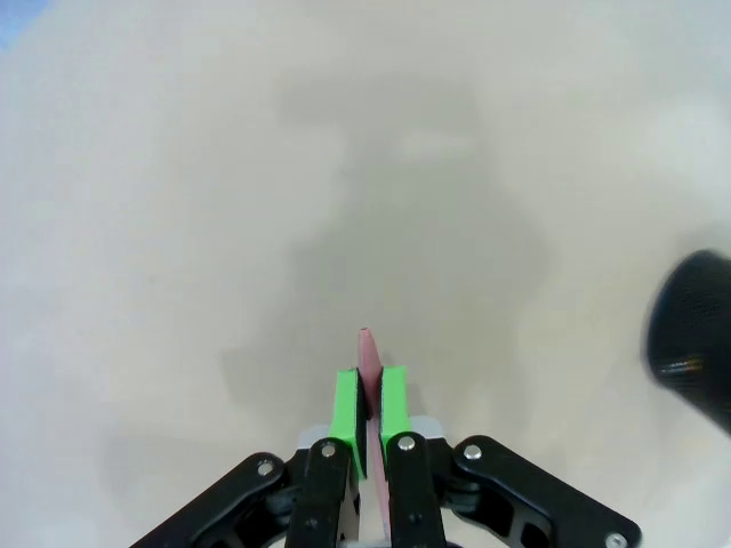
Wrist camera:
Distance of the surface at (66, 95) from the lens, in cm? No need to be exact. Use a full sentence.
Measured from the camera, the surface at (66, 95) is 15 cm away.
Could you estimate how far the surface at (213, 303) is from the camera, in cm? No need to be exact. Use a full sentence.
Relative to the camera, the surface at (213, 303) sits at a depth of 18 cm.
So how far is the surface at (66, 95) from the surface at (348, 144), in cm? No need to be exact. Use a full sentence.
From the surface at (66, 95) to the surface at (348, 144) it is 15 cm.
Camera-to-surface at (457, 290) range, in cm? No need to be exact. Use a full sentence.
From the viewpoint of this photo, the surface at (457, 290) is 18 cm away.
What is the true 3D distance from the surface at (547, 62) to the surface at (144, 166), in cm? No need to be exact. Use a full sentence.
A string stretched from the surface at (547, 62) to the surface at (144, 166) would measure 18 cm.
